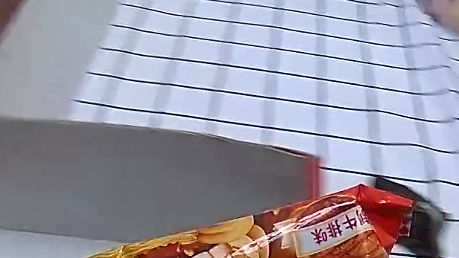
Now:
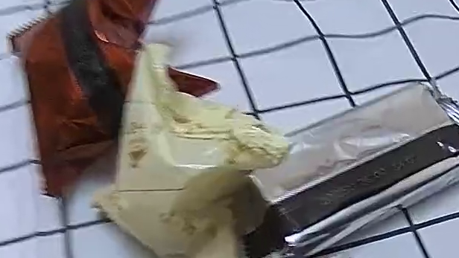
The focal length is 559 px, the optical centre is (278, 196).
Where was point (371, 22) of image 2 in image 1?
out of view
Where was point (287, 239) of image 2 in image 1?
out of view
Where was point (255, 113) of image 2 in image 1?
out of view
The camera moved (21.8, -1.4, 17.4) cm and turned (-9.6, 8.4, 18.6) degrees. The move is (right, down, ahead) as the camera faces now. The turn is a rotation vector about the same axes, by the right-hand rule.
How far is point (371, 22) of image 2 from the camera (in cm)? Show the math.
Same point in image 1: out of view, so can't triangulate
Estimated depth ~ 29.2 cm
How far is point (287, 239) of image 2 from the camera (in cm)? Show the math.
Same point in image 1: out of view, so can't triangulate
Estimated depth ~ 20.5 cm
